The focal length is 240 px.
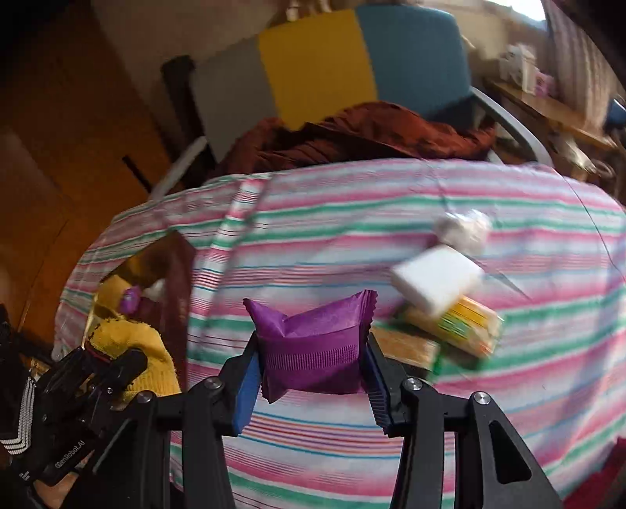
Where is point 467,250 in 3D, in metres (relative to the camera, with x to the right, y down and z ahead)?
(0.187, -0.028, 0.246)

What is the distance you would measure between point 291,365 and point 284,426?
14.7 cm

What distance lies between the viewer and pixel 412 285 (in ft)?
0.648

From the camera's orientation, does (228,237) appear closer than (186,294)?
No

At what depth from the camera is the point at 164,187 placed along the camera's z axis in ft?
2.376

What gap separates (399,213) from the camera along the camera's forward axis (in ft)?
0.987

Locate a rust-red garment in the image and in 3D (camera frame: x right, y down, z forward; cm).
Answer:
(352, 137), at (8.3, -28.5, 43.8)

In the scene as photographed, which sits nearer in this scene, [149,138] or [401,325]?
[401,325]

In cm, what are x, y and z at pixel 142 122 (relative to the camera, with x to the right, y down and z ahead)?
(-100.7, -89.9, 94.6)

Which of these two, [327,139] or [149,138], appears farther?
[149,138]

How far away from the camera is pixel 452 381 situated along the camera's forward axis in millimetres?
178

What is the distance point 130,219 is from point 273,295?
0.677 m

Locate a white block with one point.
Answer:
(436, 280)

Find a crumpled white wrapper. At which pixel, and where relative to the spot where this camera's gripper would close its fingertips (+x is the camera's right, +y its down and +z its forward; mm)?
(463, 229), offset (169, -87, 100)

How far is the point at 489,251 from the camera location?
0.772 feet

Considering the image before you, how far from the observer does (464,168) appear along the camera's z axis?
31.8 centimetres

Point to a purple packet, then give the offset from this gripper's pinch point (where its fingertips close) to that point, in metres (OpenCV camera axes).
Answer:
(313, 345), offset (-0.001, -0.008, -0.036)

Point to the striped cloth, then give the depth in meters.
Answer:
(391,219), 0.300 meters

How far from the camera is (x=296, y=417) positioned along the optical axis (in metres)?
0.197

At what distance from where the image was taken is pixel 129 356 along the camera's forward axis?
0.118 m

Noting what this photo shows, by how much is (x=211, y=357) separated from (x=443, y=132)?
636 mm

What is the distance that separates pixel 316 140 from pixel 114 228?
766 millimetres
